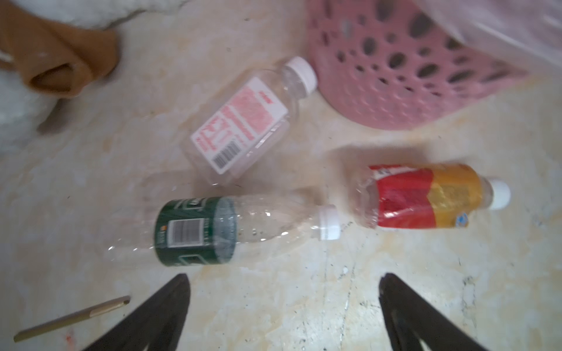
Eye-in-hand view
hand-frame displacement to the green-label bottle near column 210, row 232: 6.3 centimeters to the left, 3.0 centimeters down, 6.7 centimeters forward
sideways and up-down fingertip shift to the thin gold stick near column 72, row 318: 24.5 centimeters to the left, 15.4 centimeters down
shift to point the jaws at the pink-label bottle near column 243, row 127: 4.0 centimeters to the left, 3.8 centimeters up
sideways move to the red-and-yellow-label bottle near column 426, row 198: 11.9 centimeters to the right
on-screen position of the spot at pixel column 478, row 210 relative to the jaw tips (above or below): above
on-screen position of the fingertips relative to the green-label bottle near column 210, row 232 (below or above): below
